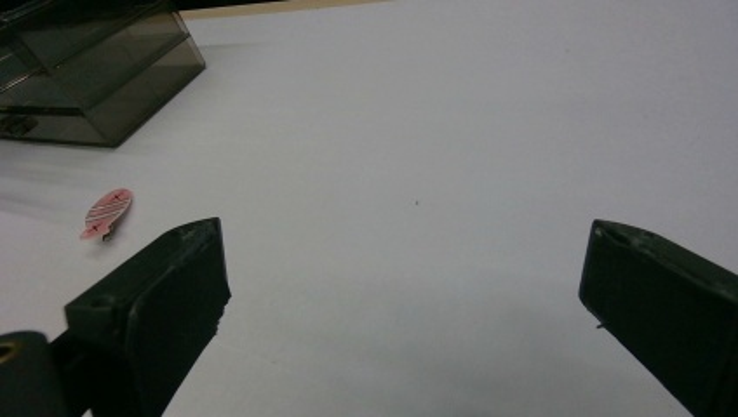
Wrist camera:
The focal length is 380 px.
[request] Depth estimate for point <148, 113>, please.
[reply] 33.1 centimeters
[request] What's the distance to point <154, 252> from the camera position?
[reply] 7.1 centimeters
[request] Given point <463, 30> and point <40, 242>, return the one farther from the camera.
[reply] point <463, 30>
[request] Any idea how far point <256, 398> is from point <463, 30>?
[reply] 30.8 centimeters
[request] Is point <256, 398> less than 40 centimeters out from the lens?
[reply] yep
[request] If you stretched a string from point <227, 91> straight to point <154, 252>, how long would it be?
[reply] 30.1 centimeters
